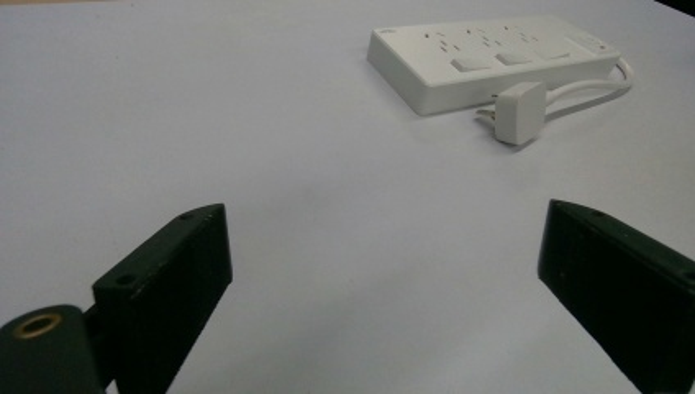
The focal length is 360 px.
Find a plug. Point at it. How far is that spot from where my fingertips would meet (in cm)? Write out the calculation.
Where the fingertips would meet: at (378, 220), depth ≈ 11.4 cm
Plug: at (517, 117), depth ≈ 22.7 cm
Forward = object depth − fingertip depth = 22.7 − 11.4 = 11.3 cm
Right of the fingertips ≈ 9.9 cm
Down from the fingertips ≈ -5.9 cm
Straight-line distance = √(forward² + right² + down²) = √(11.3² + 9.9² + (-5.9)²) = 16.1 cm
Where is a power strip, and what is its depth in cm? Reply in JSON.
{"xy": [448, 63], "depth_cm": 26.1}
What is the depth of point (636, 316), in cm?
6.9
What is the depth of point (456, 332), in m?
0.152
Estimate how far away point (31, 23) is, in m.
0.276
